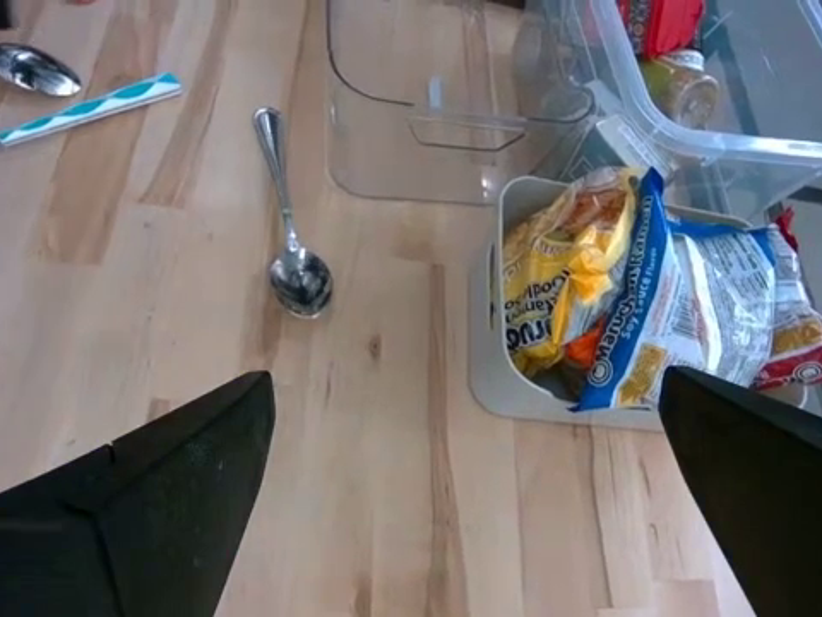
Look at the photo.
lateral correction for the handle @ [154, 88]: left
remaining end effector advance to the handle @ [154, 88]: 13 inches
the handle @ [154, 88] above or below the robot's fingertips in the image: above
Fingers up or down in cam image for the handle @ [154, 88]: up
